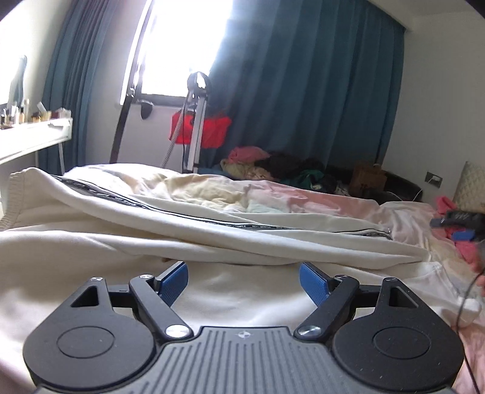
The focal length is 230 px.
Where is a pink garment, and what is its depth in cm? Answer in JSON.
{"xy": [241, 153], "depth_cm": 147.3}
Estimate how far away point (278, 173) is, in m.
1.42
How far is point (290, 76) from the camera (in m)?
1.52
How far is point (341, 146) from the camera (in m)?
1.78
